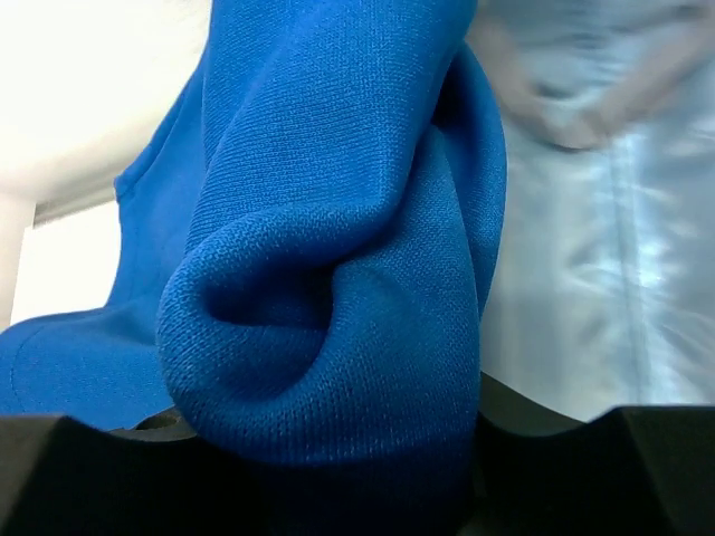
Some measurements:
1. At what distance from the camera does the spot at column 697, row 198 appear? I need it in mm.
241 mm.
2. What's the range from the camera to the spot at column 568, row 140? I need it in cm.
26.8 cm.
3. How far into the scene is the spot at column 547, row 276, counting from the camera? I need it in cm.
27.8 cm.
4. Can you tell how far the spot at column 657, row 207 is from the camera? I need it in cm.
24.6 cm.
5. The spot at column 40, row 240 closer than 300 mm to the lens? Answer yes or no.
No.
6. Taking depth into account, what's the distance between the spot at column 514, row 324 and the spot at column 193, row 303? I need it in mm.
260 mm.
